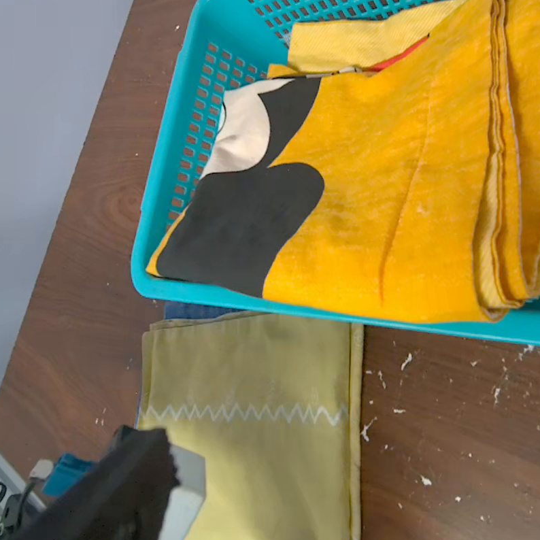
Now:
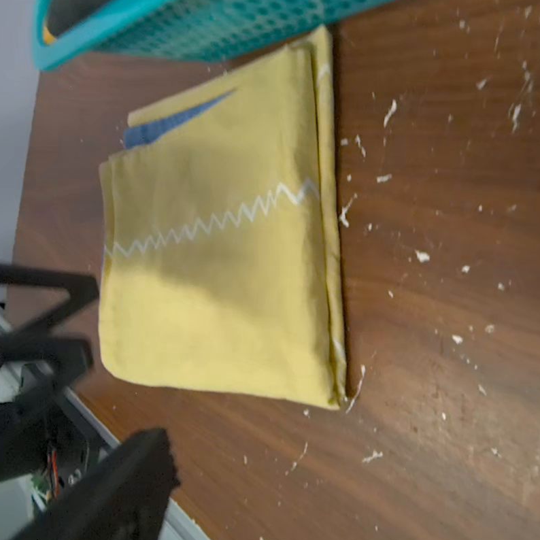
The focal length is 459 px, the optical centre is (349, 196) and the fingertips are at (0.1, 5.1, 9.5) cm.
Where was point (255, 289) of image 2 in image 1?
[285, 479]
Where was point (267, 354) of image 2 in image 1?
[293, 538]
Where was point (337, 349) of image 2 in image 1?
out of view
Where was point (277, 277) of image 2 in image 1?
[308, 476]
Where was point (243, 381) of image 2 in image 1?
out of view
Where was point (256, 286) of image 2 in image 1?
[286, 477]
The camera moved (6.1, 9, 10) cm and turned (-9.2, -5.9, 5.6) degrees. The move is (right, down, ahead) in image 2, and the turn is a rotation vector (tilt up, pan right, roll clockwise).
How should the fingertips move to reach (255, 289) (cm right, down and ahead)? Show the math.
In image 1: (285, 479)
Lens distortion: small
Corrected for the turn = (285, 479) rotated by (9.2, 5.9, -5.6) degrees = (358, 387)
Shift in x = 358 − 255 = 103 px
Pixels from centre = 358 − 349 = 9 px
Depth = (focal length × move right − pixels from centre × move ahead) ÷ shift = (459 × 6.1 − 9 × 10) ÷ 103 = (2799.9 − 90) ÷ 103 = 2709.9 ÷ 103 = 26.3 cm
Right of the camera ≈ -5.4 cm
Down from the camera ≈ 5.0 cm
Offset = (right, down, depth) − fingertips = (-5.4, 5.0, 26.3) − (0.1, 5.1, 9.5) = (-5.5, -0.1, 16.8) cm
Would closing now pinch that exact spot? no
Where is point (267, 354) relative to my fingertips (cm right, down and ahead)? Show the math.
In image 1: (293, 538)
Lens distortion: small
Corrected for the turn = (293, 538) rotated by (9.2, 5.9, -5.6) degrees = (370, 435)
Shift in x = 370 − 267 = 103 px
Pixels from centre = 370 − 349 = 21 px
Depth = (focal length × move right − pixels from centre × move ahead) ÷ shift = (459 × 6.1 − 21 × 10) ÷ 103 = (2799.9 − 210) ÷ 103 = 2589.9 ÷ 103 = 25.1 cm
Right of the camera ≈ -4.5 cm
Down from the camera ≈ 8.1 cm
Offset = (right, down, depth) − fingertips = (-4.5, 8.1, 25.1) − (0.1, 5.1, 9.5) = (-4.6, 3.0, 15.6) cm
Would closing now pinch that exact spot? no
